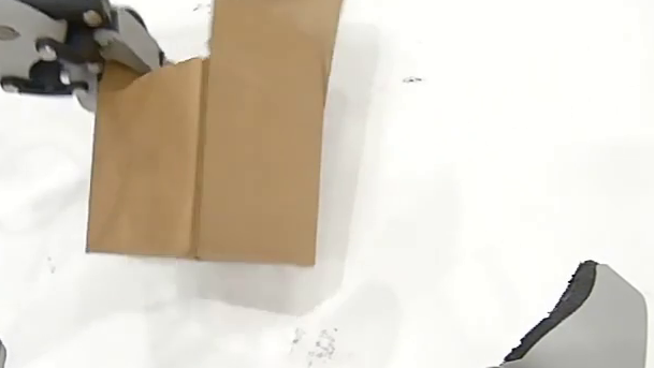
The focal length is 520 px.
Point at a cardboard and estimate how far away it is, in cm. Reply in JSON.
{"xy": [205, 151], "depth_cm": 22.1}
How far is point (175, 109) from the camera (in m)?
0.229
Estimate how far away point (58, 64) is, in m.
0.252
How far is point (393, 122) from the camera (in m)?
0.303
